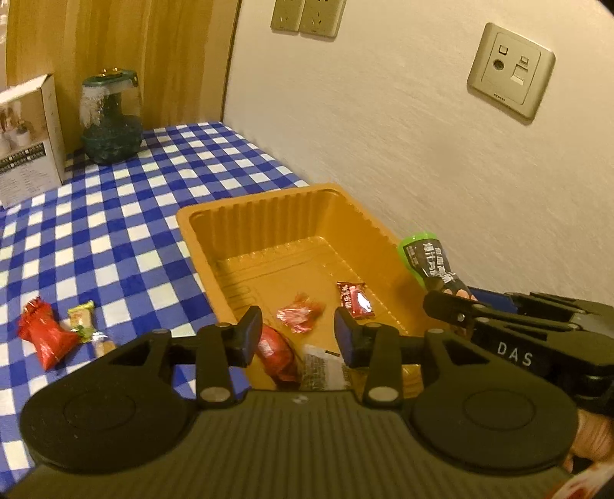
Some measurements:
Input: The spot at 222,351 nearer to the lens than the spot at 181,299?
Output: yes
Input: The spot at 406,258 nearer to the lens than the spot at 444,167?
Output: yes
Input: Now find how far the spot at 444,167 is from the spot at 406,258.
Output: Around 6.5 inches, point to point.
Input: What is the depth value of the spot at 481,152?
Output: About 10.4 inches from the camera.
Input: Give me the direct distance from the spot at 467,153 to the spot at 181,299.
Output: roughly 13.9 inches
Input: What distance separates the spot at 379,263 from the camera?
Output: Depth: 12.8 inches.
